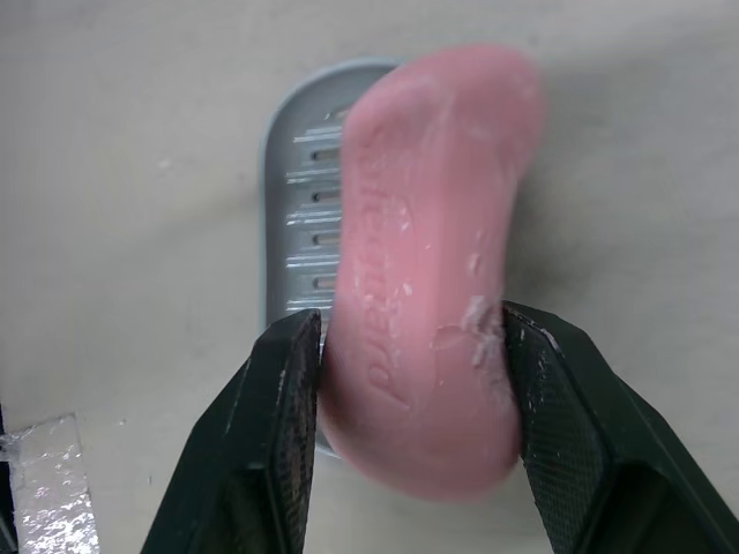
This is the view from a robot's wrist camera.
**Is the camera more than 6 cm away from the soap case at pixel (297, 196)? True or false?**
True.

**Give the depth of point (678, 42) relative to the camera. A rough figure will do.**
I'd estimate 11 cm.

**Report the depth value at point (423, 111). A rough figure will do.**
I'd estimate 8 cm.

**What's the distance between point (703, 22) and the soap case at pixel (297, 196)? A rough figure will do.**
I get 11 cm.

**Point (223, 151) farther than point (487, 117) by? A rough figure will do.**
Depth difference is 4 cm.

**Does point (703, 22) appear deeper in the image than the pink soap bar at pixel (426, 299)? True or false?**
True.

